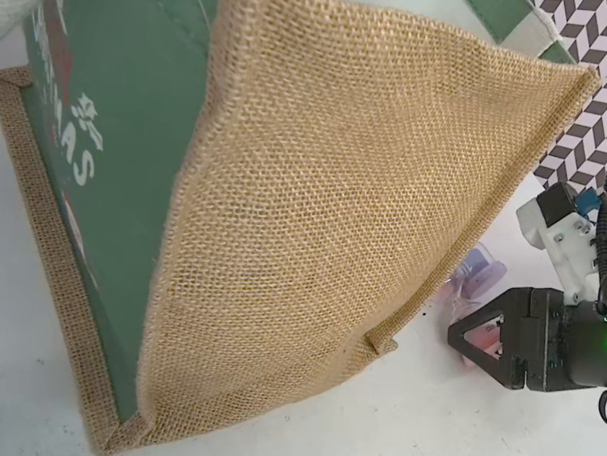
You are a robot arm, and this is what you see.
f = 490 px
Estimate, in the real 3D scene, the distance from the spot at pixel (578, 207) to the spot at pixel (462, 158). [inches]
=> About 7.3 inches, straight-line.
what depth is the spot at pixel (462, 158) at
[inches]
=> 7.3 inches or so.
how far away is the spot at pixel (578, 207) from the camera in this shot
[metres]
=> It's about 0.314 metres away.
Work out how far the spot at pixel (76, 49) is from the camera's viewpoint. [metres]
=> Roughly 0.196 metres from the viewpoint.
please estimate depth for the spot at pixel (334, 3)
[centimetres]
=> 11.9 centimetres or so.
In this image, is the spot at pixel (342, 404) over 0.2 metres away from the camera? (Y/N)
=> Y.
